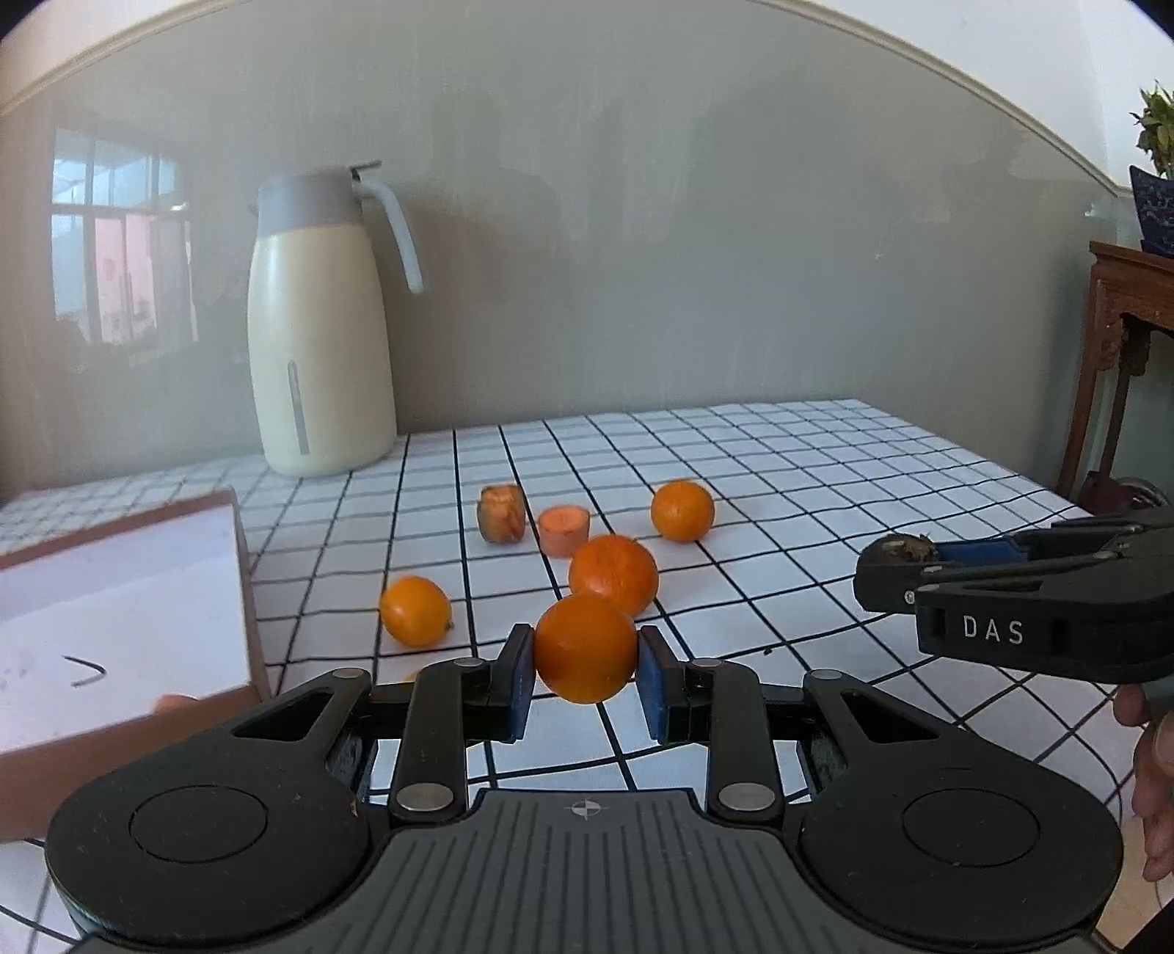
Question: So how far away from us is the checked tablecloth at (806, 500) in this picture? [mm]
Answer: 390

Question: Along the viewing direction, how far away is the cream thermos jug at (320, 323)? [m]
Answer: 0.394

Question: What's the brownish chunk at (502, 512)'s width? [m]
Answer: 0.030

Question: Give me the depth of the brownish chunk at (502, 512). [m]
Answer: 0.323

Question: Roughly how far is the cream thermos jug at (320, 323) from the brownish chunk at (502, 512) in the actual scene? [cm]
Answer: 23.8

